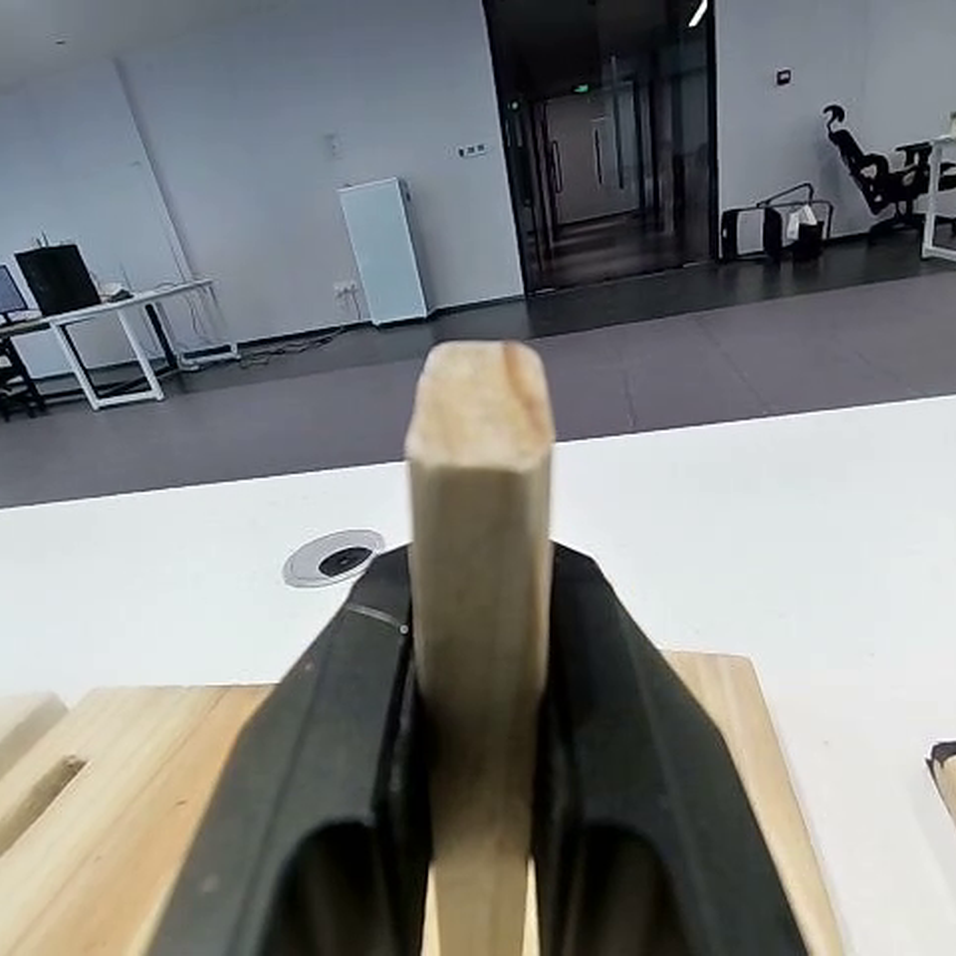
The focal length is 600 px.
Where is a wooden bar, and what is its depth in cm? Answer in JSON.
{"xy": [480, 516], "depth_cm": 5.6}
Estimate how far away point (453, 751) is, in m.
0.065
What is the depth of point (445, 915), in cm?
7.7
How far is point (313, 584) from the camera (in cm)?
28.3
